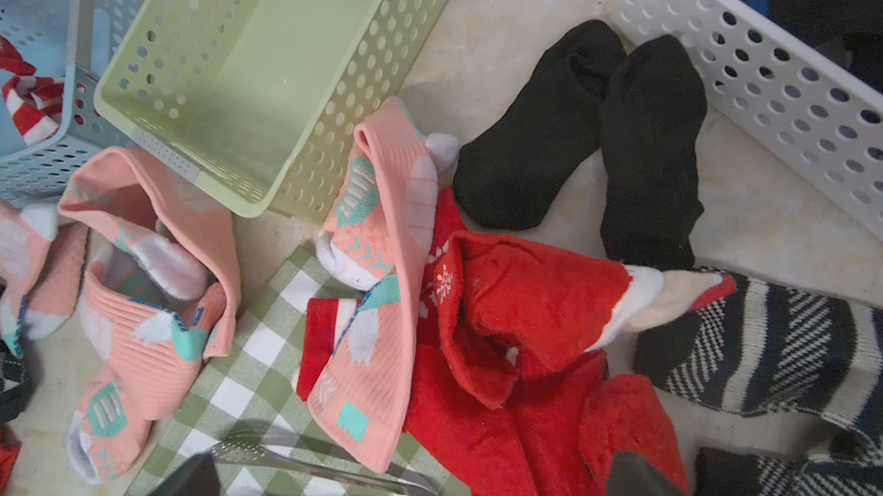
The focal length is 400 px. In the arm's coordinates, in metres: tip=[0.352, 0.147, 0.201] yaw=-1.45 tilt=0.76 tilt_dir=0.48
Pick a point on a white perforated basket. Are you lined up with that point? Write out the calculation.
White perforated basket: pixel (779, 101)
Going straight down, the gripper lands at: (491, 394)
Gap right in the picture ≈ 0.152 m
Gap up in the picture ≈ 0.141 m
Picture right, in the arm's axes = (cos(yaw), sin(yaw)) = (cos(-1.45), sin(-1.45)) = (0.121, -0.993)
Picture up, in the arm's axes = (-sin(yaw), cos(yaw)) = (0.993, 0.121)
Move = gap right × picture right + gap up × picture up = 0.152 × (0.121, -0.993) + 0.141 × (0.993, 0.121) = (0.158, -0.134) m
New position = tip + move = (0.352, 0.147) + (0.158, -0.134) = (0.510, 0.013) m
Length of the move = √(0.158² + (-0.134)²) = 0.207 m
Lined up (within 0.02 m)? 0.207 ≥ 0.02, so no
